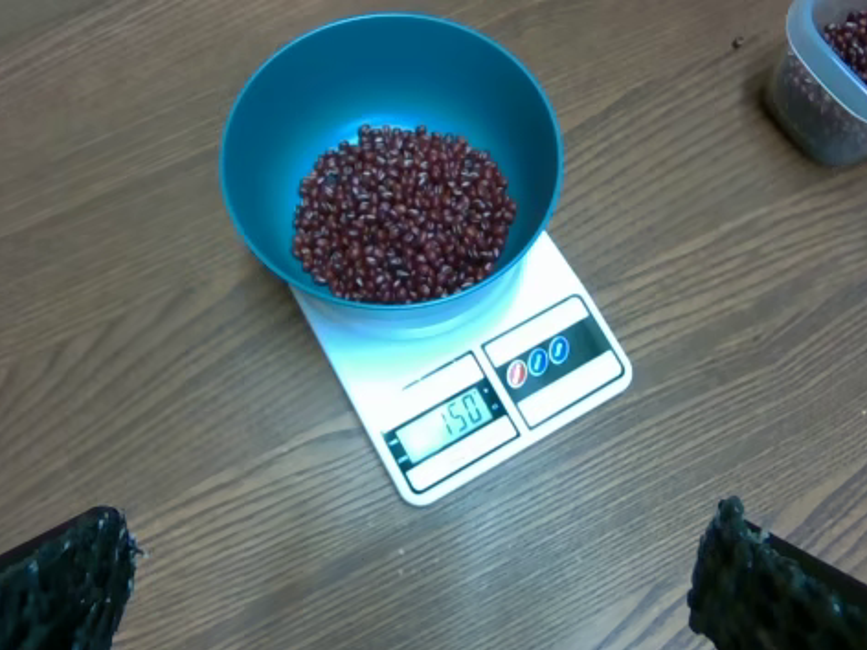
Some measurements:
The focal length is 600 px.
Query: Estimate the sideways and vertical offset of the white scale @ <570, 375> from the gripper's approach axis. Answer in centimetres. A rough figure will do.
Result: right by 8 cm, down by 10 cm
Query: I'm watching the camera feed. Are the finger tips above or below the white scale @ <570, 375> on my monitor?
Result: below
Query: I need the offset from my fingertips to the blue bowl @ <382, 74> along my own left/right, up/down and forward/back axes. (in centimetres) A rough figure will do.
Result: left by 2 cm, up by 5 cm, forward by 30 cm
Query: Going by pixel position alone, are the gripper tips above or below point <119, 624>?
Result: above
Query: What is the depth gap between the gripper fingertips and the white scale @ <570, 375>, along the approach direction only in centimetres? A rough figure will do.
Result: around 23 cm
